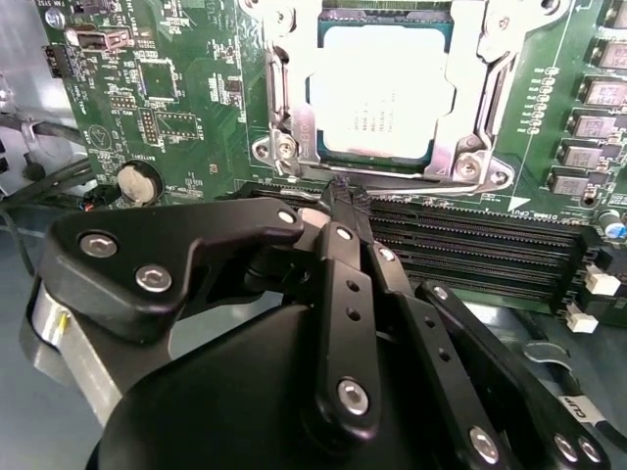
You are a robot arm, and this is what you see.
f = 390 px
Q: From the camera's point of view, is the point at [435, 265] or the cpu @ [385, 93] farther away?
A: point at [435, 265]
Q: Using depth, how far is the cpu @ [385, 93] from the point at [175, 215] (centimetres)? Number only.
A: 8.3
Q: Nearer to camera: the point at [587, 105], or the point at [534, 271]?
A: point at [587, 105]
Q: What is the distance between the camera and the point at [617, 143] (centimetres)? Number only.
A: 12.7
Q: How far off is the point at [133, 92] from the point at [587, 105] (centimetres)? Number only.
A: 17.2
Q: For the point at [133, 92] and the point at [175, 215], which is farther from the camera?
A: point at [133, 92]
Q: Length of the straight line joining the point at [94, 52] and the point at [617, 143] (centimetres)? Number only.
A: 20.1
